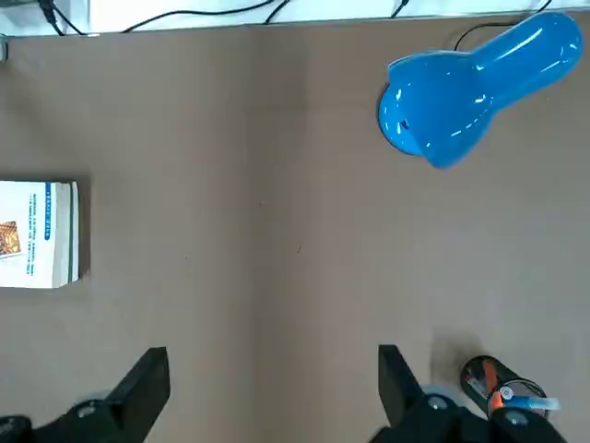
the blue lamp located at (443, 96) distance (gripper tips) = 23.8 centimeters
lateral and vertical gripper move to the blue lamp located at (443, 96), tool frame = right 12.6 centimeters, up 14.0 centimeters
